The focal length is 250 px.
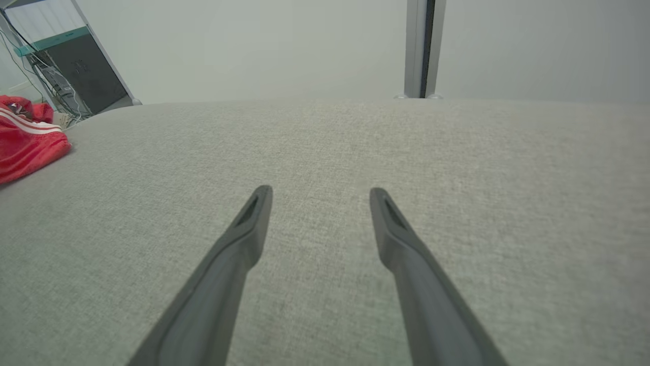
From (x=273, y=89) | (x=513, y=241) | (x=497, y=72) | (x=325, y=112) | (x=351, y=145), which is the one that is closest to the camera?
(x=513, y=241)

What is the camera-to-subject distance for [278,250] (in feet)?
0.443

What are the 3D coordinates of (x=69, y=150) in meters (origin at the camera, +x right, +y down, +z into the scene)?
(-0.336, -0.039, 0.316)

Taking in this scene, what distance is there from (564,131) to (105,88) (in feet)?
7.494

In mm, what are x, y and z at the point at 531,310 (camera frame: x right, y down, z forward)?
(83, 52, 94)

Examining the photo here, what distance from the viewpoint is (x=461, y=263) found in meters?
0.113

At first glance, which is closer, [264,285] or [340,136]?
[264,285]

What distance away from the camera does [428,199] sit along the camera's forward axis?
0.145 m

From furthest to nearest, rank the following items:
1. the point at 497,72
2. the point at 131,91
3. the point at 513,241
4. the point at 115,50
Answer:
1. the point at 131,91
2. the point at 115,50
3. the point at 497,72
4. the point at 513,241

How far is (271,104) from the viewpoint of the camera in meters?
0.334

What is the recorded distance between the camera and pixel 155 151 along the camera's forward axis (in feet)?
0.846

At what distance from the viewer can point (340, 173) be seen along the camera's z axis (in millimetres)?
177

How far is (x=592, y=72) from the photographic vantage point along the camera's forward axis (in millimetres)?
399

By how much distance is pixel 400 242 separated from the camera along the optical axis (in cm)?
7.7

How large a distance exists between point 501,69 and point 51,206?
0.669m

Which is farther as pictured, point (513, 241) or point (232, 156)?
point (232, 156)

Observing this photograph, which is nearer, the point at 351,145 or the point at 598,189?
the point at 598,189

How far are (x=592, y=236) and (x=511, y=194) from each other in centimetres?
3.9

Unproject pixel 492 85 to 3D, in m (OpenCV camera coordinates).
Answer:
(0.330, -0.184, 0.475)

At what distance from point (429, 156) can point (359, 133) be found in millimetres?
65

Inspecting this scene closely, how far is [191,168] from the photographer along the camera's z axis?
217 mm

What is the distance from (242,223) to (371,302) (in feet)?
0.215

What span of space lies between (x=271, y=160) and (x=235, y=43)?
1.849 ft
